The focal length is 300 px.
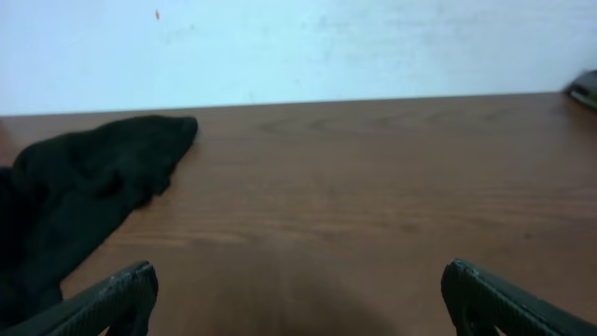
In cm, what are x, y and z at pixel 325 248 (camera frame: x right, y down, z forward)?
(2.4, 8.1, 30.6)

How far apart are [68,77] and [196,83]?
0.228 meters

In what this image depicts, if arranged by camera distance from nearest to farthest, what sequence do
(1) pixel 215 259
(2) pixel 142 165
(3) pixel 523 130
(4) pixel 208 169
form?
(1) pixel 215 259
(2) pixel 142 165
(4) pixel 208 169
(3) pixel 523 130

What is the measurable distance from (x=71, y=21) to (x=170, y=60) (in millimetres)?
160

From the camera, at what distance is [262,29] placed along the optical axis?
52.5 centimetres

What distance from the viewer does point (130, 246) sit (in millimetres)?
312

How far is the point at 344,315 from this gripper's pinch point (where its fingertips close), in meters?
0.182

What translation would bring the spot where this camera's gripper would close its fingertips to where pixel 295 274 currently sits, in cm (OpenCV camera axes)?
(-0.4, 6.5, 18.7)

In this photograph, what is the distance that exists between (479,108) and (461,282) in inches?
23.00

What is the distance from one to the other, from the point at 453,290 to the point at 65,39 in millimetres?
666

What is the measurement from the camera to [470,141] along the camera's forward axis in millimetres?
475

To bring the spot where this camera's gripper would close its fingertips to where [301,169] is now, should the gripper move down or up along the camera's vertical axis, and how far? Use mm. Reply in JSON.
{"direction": "up", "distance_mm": 33}

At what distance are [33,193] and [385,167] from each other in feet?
1.365

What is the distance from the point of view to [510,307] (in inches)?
2.62

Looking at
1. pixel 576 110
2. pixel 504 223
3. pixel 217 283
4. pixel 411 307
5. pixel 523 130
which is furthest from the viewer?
pixel 576 110

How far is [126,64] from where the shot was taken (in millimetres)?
542

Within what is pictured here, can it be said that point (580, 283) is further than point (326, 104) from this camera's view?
No

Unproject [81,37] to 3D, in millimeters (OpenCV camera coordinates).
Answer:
(-375, -223, 511)

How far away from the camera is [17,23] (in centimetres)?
49.4

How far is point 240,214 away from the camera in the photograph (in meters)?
0.349

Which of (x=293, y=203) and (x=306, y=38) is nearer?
(x=293, y=203)

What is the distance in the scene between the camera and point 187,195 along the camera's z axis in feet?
1.243

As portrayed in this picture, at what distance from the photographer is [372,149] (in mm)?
460

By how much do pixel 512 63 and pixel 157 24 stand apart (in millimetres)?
665

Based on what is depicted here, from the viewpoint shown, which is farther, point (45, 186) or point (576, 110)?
point (576, 110)

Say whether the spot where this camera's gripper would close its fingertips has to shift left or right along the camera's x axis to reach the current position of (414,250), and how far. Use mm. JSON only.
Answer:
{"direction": "right", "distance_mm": 115}

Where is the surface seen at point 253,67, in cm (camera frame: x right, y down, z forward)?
(-8.9, -18.7, 56.1)
